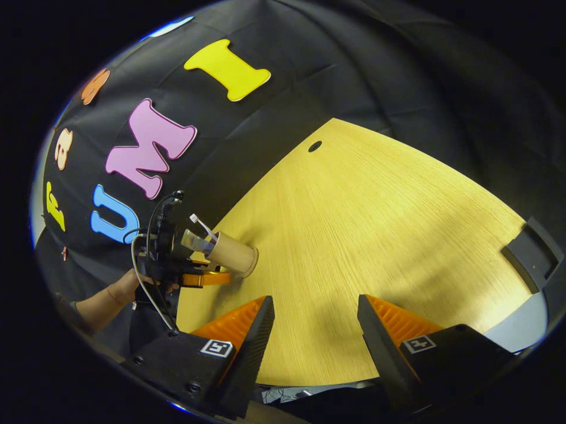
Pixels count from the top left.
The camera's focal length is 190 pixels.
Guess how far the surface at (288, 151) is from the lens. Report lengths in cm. That's 69.3 centimetres.
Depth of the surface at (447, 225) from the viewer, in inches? It's roughly 6.1 inches from the lens.
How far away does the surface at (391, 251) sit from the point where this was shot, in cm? Estimated at 19.9 centimetres.
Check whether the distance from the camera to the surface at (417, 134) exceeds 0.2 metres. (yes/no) Yes
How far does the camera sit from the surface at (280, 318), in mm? I'd say 269 millimetres.
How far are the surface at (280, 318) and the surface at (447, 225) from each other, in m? approx 0.291 metres
